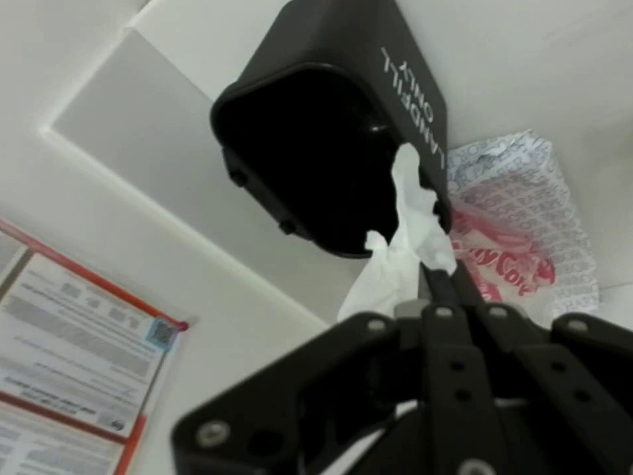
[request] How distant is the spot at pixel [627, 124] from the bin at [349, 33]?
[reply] About 31.2cm.
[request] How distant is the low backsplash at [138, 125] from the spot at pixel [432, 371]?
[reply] About 42.0cm.
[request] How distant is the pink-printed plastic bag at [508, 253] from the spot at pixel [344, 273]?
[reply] About 23.4cm.
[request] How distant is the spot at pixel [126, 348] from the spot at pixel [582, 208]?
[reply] About 50.1cm.
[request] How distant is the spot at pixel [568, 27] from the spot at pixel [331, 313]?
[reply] About 39.8cm.
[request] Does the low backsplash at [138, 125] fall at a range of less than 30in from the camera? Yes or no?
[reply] Yes
